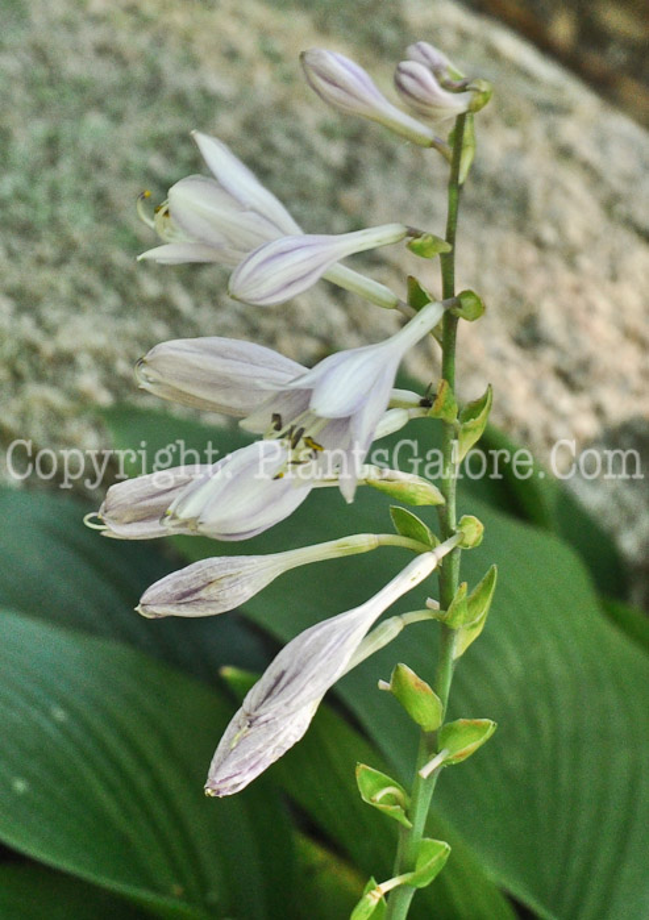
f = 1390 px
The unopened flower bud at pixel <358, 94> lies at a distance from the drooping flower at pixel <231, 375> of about 58 mm.
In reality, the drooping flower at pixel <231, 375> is 11 mm wide.
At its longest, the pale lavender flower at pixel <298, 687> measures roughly 48 mm.
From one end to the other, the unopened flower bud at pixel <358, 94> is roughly 27 mm.
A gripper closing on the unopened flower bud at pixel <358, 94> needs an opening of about 7 mm.
